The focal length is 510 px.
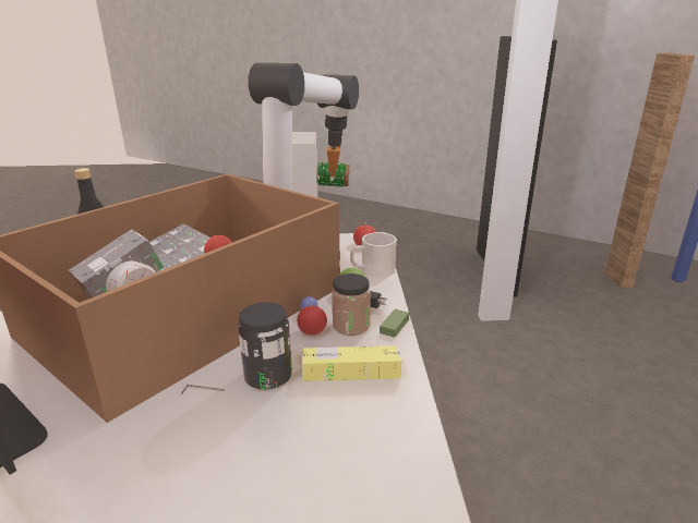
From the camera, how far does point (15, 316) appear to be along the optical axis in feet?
3.211

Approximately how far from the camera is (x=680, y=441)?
187.4 cm

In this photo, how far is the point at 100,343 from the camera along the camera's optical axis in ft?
2.589

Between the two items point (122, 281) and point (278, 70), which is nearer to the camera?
point (122, 281)

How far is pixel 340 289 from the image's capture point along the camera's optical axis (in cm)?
102.1

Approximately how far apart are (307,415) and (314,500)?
16.8 cm

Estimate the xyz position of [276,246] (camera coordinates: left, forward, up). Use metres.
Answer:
(0.149, 1.039, 0.030)

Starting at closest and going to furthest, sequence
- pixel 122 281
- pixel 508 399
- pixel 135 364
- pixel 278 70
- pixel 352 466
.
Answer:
pixel 352 466
pixel 135 364
pixel 122 281
pixel 278 70
pixel 508 399

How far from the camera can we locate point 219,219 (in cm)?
139.9

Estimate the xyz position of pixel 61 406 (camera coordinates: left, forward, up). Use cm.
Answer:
(49.4, 87.2, -25.0)

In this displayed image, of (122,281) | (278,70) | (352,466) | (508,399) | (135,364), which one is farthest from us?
(508,399)

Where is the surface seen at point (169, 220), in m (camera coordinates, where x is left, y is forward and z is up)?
(0.451, 1.275, 0.103)

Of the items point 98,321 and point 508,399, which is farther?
point 508,399

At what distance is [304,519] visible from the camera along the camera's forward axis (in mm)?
673

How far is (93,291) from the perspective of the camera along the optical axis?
938 mm

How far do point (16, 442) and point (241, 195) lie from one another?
0.773 meters

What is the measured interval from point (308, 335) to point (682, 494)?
1460 mm

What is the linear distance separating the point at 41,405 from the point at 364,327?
60.4 centimetres

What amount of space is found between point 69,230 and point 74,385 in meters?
0.371

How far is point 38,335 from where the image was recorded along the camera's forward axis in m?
0.919

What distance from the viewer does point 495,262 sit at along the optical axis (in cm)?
248.3

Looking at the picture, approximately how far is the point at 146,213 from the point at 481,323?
187.2 cm

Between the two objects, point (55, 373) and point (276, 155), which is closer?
point (55, 373)
